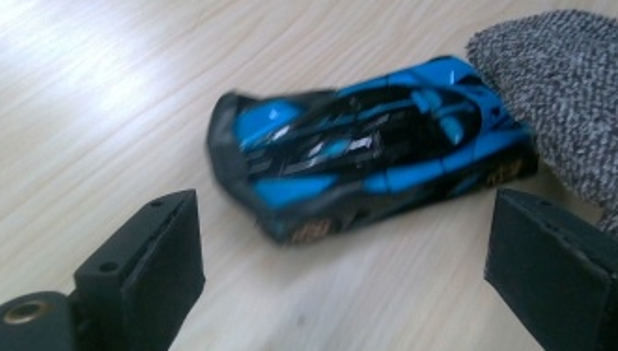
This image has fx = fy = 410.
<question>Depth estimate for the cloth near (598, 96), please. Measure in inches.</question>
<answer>5.1</answer>
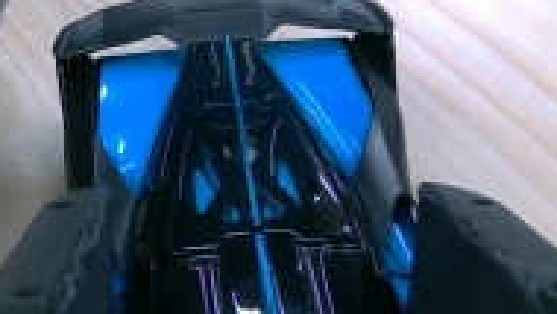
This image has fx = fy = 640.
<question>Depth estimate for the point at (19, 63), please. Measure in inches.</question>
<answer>6.5</answer>
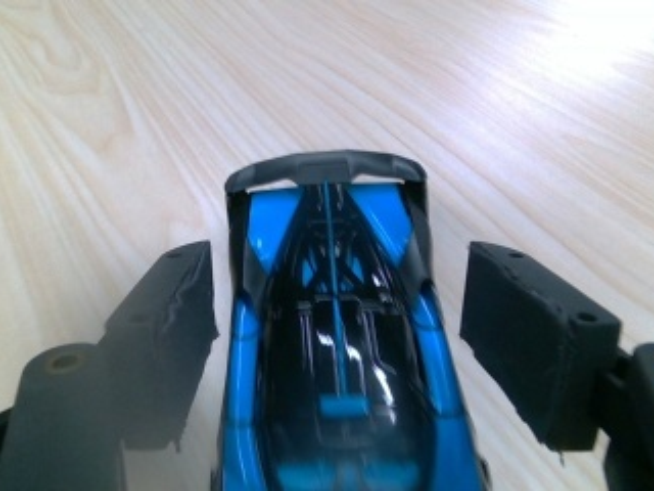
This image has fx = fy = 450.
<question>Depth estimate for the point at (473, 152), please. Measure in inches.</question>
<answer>8.1</answer>
